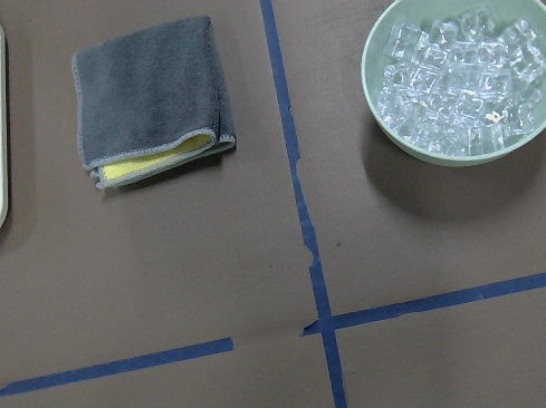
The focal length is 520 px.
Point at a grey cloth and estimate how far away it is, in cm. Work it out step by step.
Pixel: (150, 84)
Opposite edges: (78, 119), (225, 84)
Apparent span = sqrt((225 - 78)**2 + (119 - 84)**2) = 151 px
True span ~ 12.5 cm
Depth = focal length * true span / apparent span = 520 * 12.5 / 151 = 43.0 cm
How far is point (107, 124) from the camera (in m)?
0.419
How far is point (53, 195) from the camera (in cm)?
43.0
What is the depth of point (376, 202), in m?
0.391
